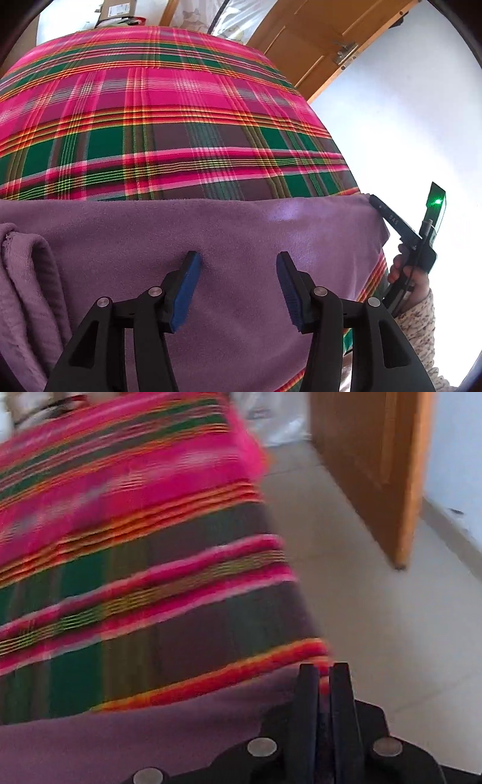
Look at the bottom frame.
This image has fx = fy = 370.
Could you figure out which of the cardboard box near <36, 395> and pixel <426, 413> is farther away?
The cardboard box near <36, 395>.

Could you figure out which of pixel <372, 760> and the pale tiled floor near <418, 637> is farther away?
The pale tiled floor near <418, 637>.

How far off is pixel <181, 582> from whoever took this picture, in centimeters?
19.7 cm.

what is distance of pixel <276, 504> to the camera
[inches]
56.8 in.

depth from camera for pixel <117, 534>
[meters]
0.241 m.

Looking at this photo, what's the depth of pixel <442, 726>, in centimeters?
72.3 cm.

